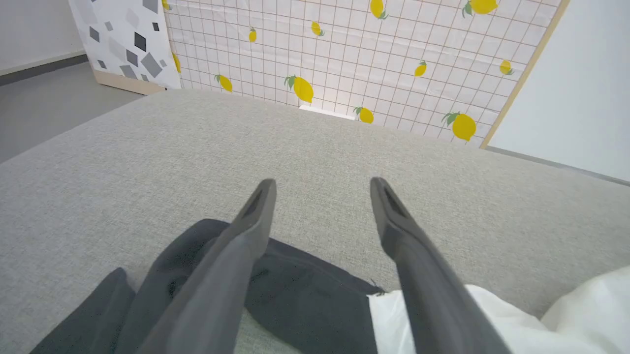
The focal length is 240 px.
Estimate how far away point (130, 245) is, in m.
0.190
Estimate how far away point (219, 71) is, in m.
0.951
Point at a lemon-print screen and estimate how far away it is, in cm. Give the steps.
Position in the image: (344, 49)
Opposite edges: (181, 73), (522, 73)
Span in the image = 522 − 181 = 341 px
Real span ≈ 119.2 cm
Distance = focal length × real span ÷ span in the image = 240 × 119.2 ÷ 341 = 83.9 cm
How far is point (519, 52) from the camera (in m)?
0.648
